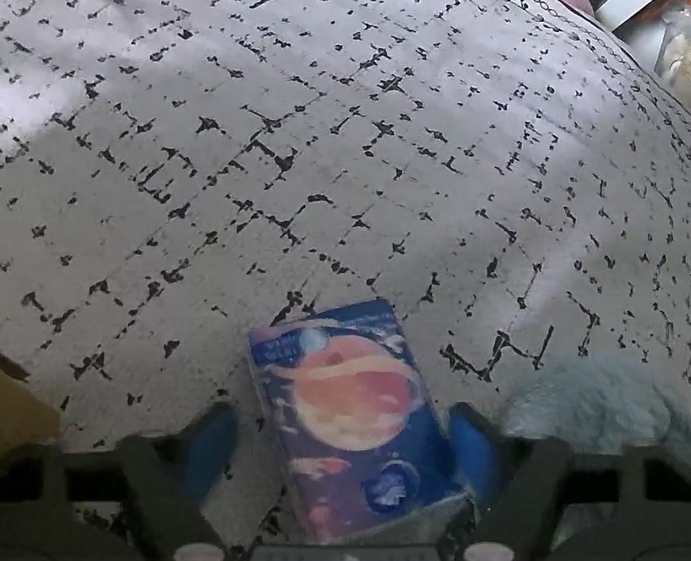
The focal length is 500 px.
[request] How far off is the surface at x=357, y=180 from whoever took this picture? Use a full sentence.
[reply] Along the camera's viewing axis, the surface at x=357, y=180 is 21 centimeters out.
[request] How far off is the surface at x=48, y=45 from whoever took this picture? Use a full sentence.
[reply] Along the camera's viewing axis, the surface at x=48, y=45 is 20 centimeters out.
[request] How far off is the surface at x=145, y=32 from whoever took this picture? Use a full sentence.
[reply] Along the camera's viewing axis, the surface at x=145, y=32 is 22 centimeters out.
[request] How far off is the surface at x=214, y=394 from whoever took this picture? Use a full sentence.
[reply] Along the camera's viewing axis, the surface at x=214, y=394 is 16 centimeters out.
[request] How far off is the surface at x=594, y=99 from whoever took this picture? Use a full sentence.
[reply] Along the camera's viewing axis, the surface at x=594, y=99 is 32 centimeters out.
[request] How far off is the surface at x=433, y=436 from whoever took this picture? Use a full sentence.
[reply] Along the camera's viewing axis, the surface at x=433, y=436 is 14 centimeters out.
